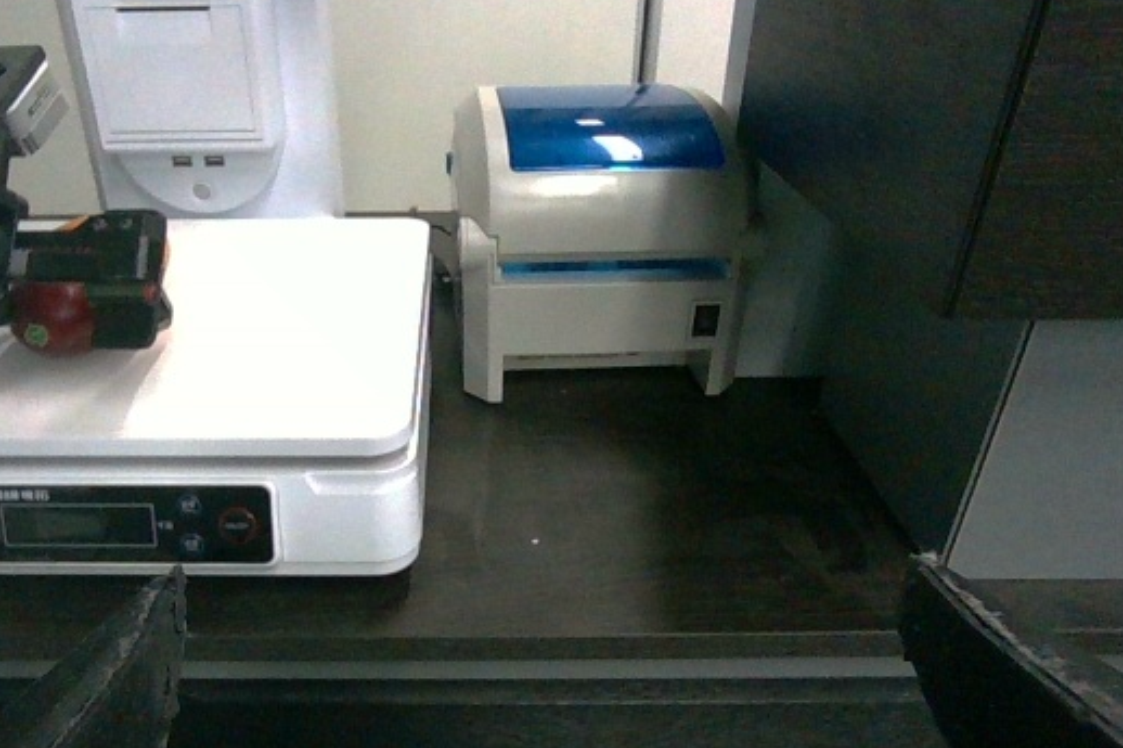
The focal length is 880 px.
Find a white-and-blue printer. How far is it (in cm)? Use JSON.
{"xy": [601, 198], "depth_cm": 49.5}
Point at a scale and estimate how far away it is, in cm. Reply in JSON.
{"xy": [246, 447], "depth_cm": 36.6}
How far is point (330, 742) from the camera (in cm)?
41.4
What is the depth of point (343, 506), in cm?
37.8
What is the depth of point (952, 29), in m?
0.280
